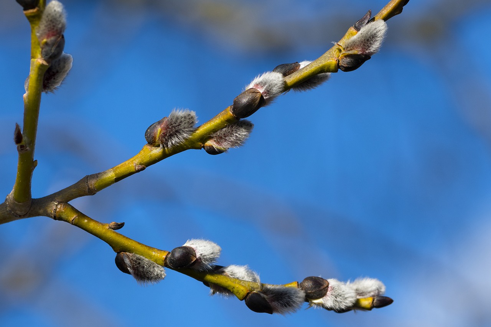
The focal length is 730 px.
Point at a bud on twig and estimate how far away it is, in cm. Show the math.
Position in the image: (194, 255)
Endpoints: (165, 260), (221, 250)
Size in pixels = √((221 - 165)² + (260 - 250)²) = 57 px
Real size ≈ 1.4 cm
Distance = focal length × real size / size in pixels = 730 × 1.4 / 57 = 17.9 cm
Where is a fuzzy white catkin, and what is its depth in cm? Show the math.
Position in the image: (234, 274)
Endpoints: (210, 286), (253, 271)
Size in pixels = √((253 - 210)² + (286 - 271)²) = 46 px
Real size ≈ 1.2 cm
Distance = focal length × real size / size in pixels = 730 × 1.2 / 46 = 19.0 cm
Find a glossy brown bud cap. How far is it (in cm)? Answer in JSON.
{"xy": [247, 103], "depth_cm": 17.3}
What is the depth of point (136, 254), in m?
0.178
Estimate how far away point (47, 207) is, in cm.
18.1
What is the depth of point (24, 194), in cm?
17.7
